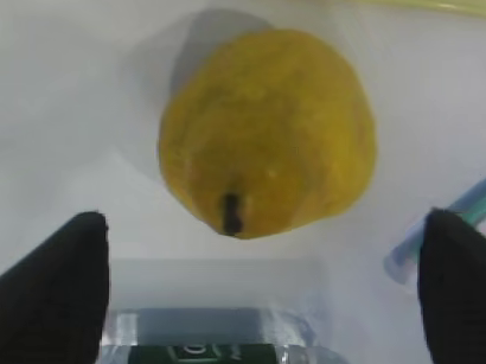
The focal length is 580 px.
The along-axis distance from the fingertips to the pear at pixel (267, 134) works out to 0.041 m.
